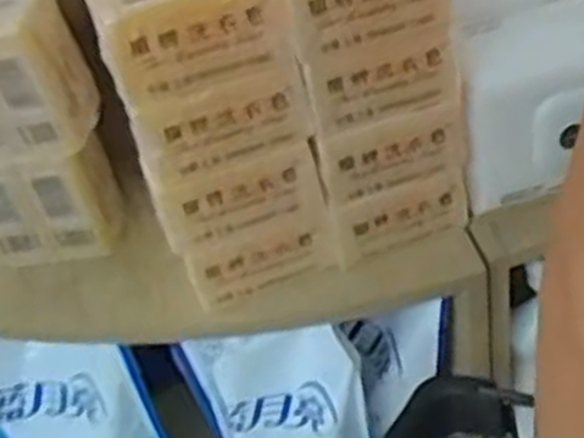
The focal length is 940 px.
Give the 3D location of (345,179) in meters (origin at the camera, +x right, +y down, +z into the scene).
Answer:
(0.032, -0.023, 0.548)

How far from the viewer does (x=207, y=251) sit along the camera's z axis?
1.811 ft

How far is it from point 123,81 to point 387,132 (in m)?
0.15

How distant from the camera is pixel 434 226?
0.59 metres

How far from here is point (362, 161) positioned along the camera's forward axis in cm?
54.1

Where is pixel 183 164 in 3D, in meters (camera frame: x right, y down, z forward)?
(-0.054, -0.029, 0.508)

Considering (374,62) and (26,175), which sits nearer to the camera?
(374,62)

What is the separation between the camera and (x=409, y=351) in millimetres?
678

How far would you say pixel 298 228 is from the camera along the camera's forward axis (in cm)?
56.4

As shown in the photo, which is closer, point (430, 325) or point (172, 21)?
point (172, 21)

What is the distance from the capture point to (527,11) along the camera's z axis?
1.947ft

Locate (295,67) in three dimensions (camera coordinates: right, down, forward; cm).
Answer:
(0.3, -7.8, 49.0)

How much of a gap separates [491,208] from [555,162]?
0.166 feet

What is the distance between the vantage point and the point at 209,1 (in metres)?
0.46

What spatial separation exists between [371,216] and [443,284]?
6.2 cm

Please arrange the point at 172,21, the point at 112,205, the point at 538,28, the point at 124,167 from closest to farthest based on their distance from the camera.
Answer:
the point at 172,21 → the point at 538,28 → the point at 112,205 → the point at 124,167

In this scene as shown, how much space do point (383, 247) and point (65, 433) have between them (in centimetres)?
30.5

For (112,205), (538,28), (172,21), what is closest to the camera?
(172,21)

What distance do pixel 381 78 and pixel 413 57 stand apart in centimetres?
2.1

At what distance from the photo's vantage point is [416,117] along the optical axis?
53.1 cm

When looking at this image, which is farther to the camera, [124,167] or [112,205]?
[124,167]

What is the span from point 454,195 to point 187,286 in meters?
0.17

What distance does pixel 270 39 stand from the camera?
0.47 meters
